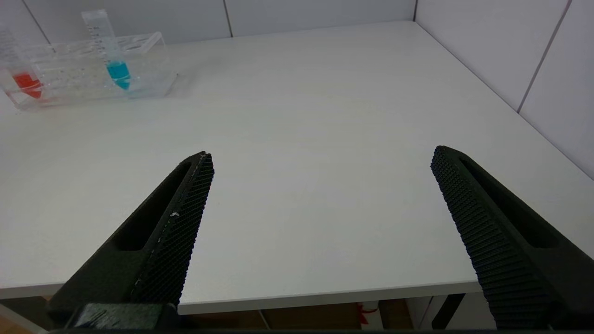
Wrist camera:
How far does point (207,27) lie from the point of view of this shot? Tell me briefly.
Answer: Roughly 74.0 centimetres from the viewpoint.
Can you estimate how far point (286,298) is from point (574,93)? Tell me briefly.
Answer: approx 37.4 centimetres
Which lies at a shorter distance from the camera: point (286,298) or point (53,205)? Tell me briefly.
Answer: Point (286,298), by the look of it.
